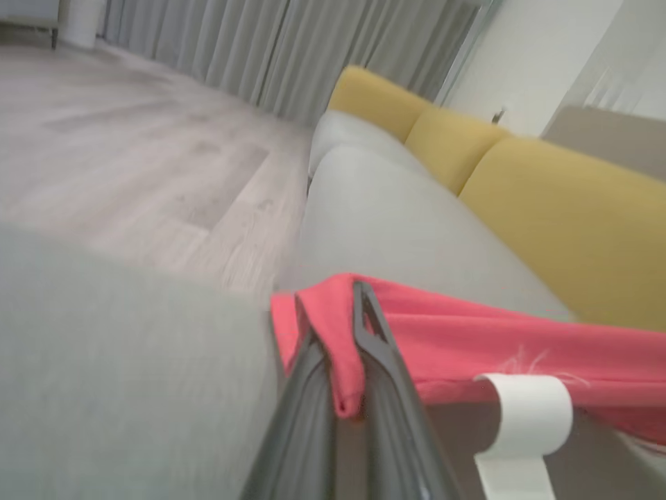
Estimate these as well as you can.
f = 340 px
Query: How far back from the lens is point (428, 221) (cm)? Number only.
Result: 76.6
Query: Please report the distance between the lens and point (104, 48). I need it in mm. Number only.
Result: 2802
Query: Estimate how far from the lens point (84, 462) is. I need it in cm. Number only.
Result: 14.1
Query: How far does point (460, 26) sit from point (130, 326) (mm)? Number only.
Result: 3777
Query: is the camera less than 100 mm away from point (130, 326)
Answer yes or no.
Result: no
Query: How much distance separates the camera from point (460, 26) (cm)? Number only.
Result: 308.9
